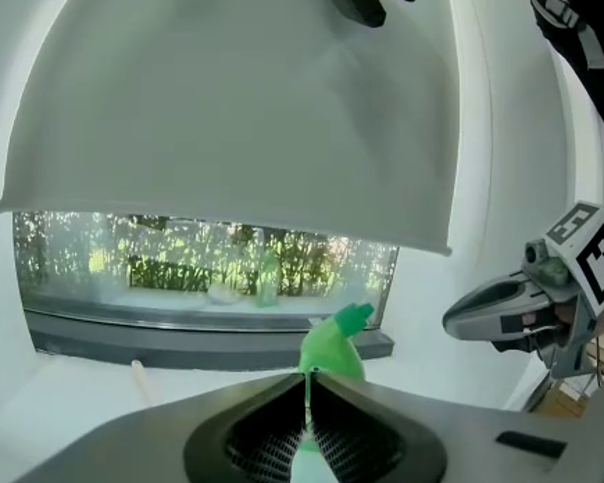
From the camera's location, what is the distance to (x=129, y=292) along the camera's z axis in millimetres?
410

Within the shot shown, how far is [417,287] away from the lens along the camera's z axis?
1.530 ft

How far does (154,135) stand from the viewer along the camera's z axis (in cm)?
22.6

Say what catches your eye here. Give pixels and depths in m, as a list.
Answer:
- pale roller blind (227, 102): 0.249 m

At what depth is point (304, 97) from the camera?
0.907ft

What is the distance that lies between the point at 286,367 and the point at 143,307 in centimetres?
37.3

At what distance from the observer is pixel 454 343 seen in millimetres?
358

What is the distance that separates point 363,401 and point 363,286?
54.5 cm

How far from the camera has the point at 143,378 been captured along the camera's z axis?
29.5 cm

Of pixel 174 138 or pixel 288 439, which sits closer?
pixel 288 439

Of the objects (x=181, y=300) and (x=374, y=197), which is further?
(x=181, y=300)

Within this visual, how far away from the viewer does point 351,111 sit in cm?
29.7

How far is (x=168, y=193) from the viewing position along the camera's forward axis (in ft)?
0.772

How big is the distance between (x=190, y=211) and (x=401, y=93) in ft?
1.286

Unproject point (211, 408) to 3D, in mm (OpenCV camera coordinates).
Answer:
(-32, 57, 56)

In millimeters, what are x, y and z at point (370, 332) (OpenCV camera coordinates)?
(191, 251, 530)

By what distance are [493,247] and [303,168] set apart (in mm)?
380

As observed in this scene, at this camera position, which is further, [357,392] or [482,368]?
[482,368]
